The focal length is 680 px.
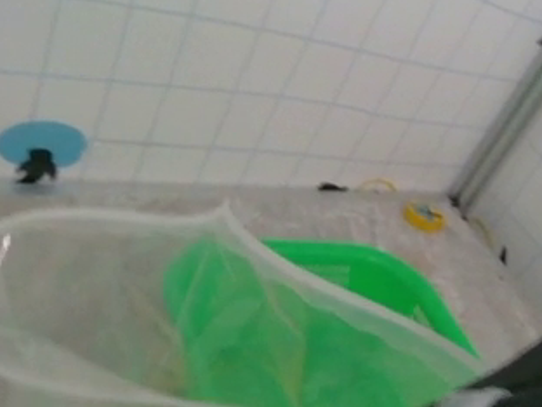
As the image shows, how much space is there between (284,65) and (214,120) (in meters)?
0.099

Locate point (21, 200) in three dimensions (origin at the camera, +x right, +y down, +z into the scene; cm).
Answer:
(-24.2, -0.2, 67.3)

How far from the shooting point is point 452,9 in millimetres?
805

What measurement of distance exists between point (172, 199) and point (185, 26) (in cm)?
19.6

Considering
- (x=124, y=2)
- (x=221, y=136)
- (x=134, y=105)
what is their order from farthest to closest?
1. (x=221, y=136)
2. (x=134, y=105)
3. (x=124, y=2)

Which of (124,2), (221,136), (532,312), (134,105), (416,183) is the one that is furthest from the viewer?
(416,183)

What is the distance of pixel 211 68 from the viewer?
72.4 cm

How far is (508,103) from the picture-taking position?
0.963 metres

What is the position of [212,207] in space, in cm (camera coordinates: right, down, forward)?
(-6.6, 0.5, 79.1)

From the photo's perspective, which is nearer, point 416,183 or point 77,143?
point 77,143

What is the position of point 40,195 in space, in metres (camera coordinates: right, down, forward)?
(-0.231, -0.008, 0.696)

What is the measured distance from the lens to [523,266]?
971mm

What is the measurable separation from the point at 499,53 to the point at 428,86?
109 mm

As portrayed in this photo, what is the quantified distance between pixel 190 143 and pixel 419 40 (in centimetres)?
30.1

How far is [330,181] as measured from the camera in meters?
0.926

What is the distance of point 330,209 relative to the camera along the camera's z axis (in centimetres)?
86.4

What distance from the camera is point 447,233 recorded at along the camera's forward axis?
0.923m

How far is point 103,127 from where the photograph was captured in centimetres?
71.9

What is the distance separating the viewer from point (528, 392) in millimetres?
155

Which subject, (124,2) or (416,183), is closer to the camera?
(124,2)

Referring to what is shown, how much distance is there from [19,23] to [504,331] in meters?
0.618

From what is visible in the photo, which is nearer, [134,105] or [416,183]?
[134,105]

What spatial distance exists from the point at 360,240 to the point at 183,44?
319 millimetres
